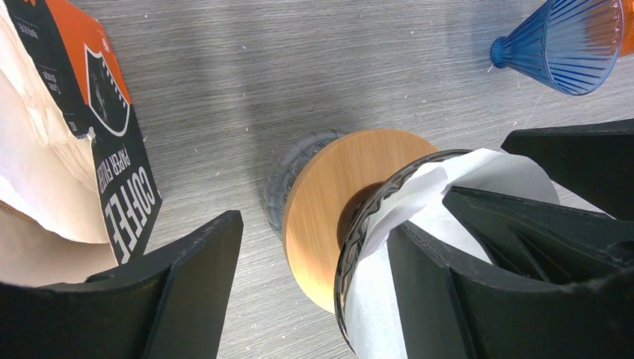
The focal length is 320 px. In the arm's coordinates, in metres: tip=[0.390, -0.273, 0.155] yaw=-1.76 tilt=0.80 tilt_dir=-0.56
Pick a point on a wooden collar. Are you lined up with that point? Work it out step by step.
Wooden collar: at (325, 213)
Spot straight below the gripper: (293, 207)
Offset right in the picture ≈ 0.018 m
Offset up in the picture ≈ -0.006 m
Picture right, in the arm's axes = (cos(yaw), sin(yaw)) = (cos(-1.76), sin(-1.76)) = (-0.188, -0.982)
Picture up, in the arm's axes = (-sin(yaw), cos(yaw)) = (0.982, -0.188)
Move = offset right · picture right + offset up · picture up = 0.018 · (-0.188, -0.982) + (-0.006) · (0.982, -0.188) = (-0.009, -0.017) m
Target = tip + move = (0.390, -0.273) + (-0.009, -0.017) = (0.381, -0.290) m
Distance to move = √((-0.009)² + (-0.017)²) = 0.019 m
Lined up (within 0.02 m)? 0.019 < 0.02, so yes
